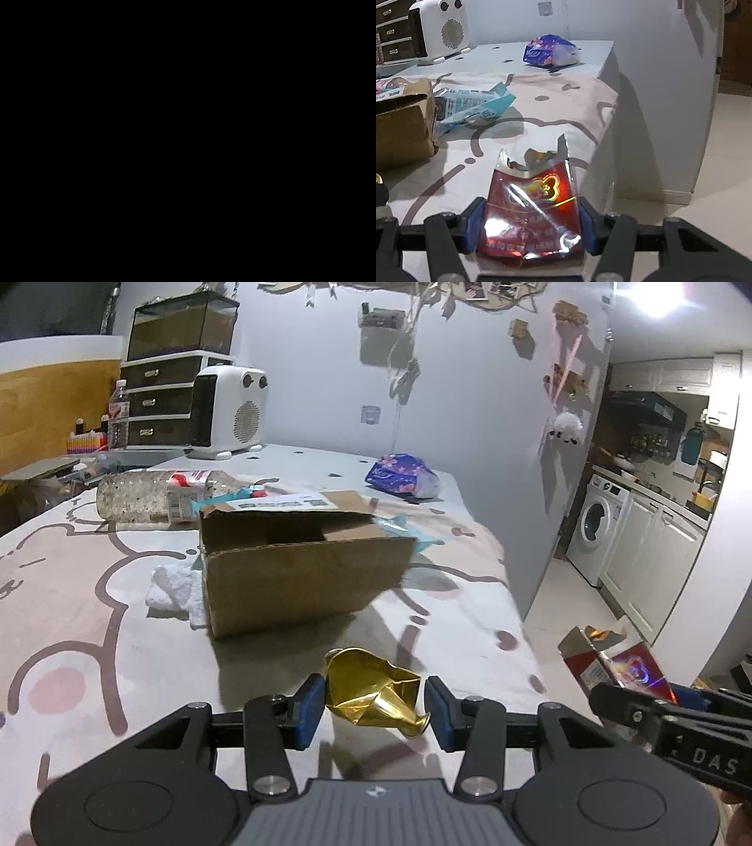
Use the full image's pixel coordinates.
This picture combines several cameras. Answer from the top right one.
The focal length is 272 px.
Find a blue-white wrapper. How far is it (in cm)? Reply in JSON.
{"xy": [471, 105], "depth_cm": 36.0}
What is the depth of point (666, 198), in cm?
115.5
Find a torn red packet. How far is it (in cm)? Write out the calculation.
Location: (530, 197)
Edges: (485, 208), (575, 195)
Size in the image = √((575 - 485)² + (208 - 195)²) = 91 px
True size ≈ 4.4 cm
Depth = focal length · true size / size in the image = 272 · 4.4 / 91 = 13.2 cm
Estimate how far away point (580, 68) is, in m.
0.597
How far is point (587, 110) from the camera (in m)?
0.395
